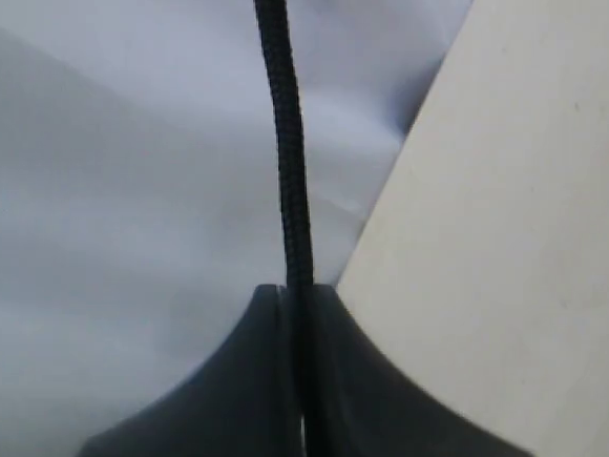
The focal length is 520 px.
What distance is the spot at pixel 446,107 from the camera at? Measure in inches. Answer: About 14.5 inches
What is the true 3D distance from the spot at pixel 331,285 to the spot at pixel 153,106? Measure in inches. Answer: About 7.6 inches
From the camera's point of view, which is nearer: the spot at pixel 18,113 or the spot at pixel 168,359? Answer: The spot at pixel 18,113
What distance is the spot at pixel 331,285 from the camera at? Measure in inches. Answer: About 15.7 inches
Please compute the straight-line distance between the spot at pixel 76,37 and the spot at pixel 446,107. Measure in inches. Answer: About 9.6 inches
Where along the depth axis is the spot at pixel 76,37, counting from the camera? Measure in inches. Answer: About 9.8 inches
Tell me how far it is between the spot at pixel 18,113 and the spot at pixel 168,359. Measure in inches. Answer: About 6.9 inches
